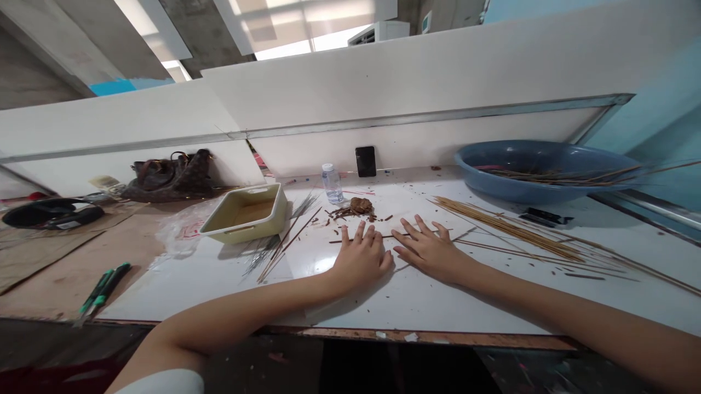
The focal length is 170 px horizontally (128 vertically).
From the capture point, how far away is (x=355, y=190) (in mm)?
663

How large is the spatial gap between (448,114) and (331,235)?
63.0 cm

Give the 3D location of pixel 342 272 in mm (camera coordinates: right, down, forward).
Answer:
(-8, 186, 315)

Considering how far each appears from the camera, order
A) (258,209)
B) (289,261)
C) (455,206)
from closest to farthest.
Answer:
(289,261) < (455,206) < (258,209)

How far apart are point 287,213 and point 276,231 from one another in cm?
11.0

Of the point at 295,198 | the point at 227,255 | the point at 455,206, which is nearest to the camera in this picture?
the point at 227,255

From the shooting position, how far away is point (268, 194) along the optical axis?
611mm

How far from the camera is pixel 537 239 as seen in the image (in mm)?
391

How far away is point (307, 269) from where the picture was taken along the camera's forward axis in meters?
0.381

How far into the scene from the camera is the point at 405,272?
0.352 metres

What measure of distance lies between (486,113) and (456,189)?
331 mm

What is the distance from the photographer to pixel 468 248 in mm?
387

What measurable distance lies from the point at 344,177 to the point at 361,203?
0.305m

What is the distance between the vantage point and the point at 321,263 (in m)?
0.391

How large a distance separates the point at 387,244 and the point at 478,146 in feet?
1.930

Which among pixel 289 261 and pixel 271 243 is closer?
pixel 289 261

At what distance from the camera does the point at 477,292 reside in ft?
0.946

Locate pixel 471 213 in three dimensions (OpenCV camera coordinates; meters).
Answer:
(0.358, 0.062, 0.484)

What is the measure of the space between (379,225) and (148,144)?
3.430 feet

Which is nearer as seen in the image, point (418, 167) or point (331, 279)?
point (331, 279)

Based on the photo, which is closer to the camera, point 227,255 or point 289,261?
point 289,261

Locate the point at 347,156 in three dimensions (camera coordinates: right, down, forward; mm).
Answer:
(3, -237, 742)

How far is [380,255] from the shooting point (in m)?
0.357
